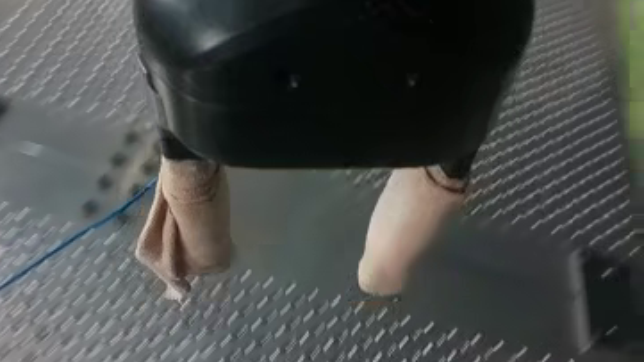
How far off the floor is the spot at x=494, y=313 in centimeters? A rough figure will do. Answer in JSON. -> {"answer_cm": 0}
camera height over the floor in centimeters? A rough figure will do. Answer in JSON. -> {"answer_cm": 40}
